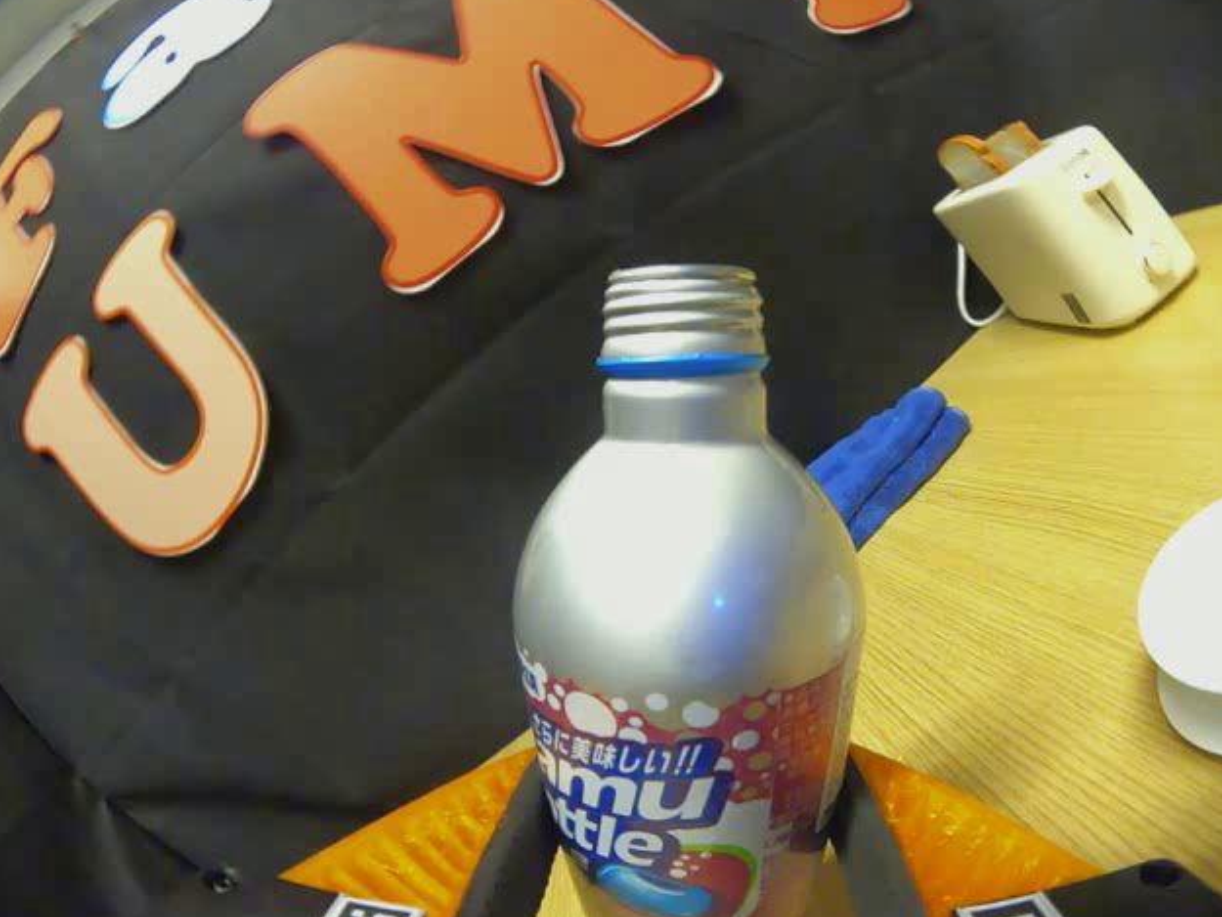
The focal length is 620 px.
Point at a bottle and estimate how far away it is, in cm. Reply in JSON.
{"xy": [685, 579], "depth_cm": 8.5}
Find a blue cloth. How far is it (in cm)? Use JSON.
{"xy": [876, 466], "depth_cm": 44.9}
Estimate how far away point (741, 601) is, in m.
0.09
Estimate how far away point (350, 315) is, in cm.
44.2
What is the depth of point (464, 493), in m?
0.50
